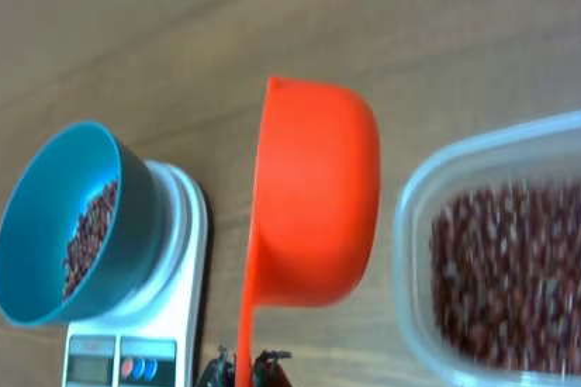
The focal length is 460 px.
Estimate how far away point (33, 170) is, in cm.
40.9
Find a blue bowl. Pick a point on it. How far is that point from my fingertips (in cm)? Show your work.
Where the fingertips would meet: at (255, 384), depth ≈ 9.5 cm
Blue bowl: at (83, 159), depth ≈ 41.6 cm
Ahead = object depth − fingertip depth = 41.6 − 9.5 = 32.1 cm
Right of the fingertips ≈ -15.8 cm
Down from the fingertips ≈ -8.6 cm
Distance = √(ahead² + right² + down²) = √(32.1² + (-15.8)² + (-8.6)²) = 36.8 cm
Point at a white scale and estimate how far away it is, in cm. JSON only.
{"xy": [130, 345], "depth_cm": 37.9}
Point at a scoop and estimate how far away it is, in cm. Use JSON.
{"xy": [314, 208], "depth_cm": 9.6}
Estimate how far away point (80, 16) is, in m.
0.565
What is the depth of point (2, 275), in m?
0.387
